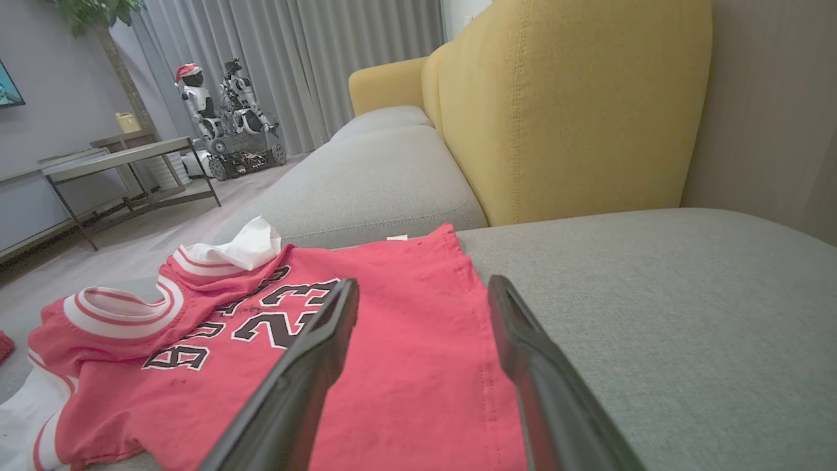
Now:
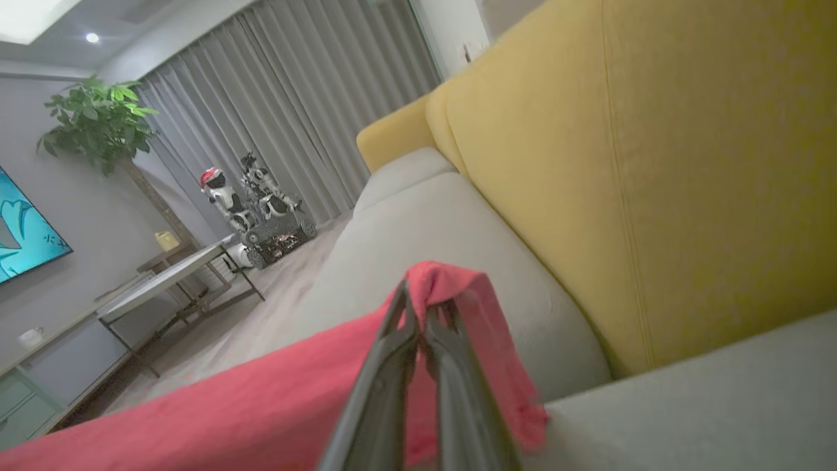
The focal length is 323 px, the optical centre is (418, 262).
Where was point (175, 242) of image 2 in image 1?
[137, 127]
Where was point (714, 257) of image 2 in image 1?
[562, 172]
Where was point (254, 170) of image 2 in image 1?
[236, 78]
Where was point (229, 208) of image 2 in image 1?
[200, 110]
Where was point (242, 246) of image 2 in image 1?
[205, 153]
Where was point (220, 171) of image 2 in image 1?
[199, 69]
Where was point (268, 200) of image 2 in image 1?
[243, 113]
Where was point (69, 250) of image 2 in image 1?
[20, 101]
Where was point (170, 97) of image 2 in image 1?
out of view
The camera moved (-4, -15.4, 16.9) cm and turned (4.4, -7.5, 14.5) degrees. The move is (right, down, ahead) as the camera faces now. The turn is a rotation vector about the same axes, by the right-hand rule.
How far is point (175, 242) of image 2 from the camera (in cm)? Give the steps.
In image 1: (137, 127)
Lens distortion: too large to triangulate
Depth by eye ≈ 264.5 cm
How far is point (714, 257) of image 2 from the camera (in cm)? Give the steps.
In image 1: (562, 172)
Lens distortion: too large to triangulate
Depth by eye ≈ 30.1 cm
